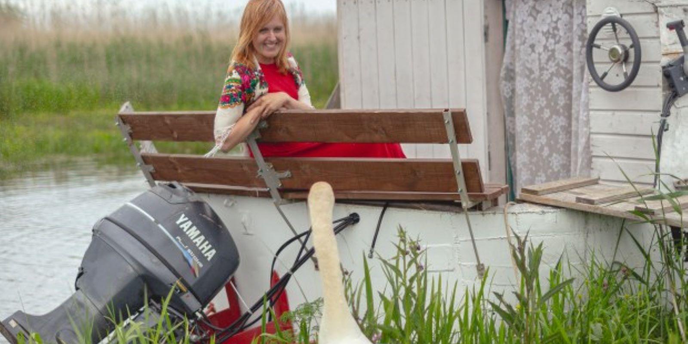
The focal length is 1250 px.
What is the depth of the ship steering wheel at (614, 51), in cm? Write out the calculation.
Edges: (613, 15), (613, 92)
True span ≈ 32.2 cm
Span in the image = 92 - 15 = 77 px
Distance = focal length × true span / span in the image = 1250 × 32.2 / 77 = 522.7 cm
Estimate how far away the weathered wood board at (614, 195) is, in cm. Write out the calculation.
Edges: (576, 201), (652, 188)
True span ≈ 28.5 cm
Span in the image = √((652 - 576)² + (201 - 188)²) = 77 px
Distance = focal length × true span / span in the image = 1250 × 28.5 / 77 = 462.7 cm
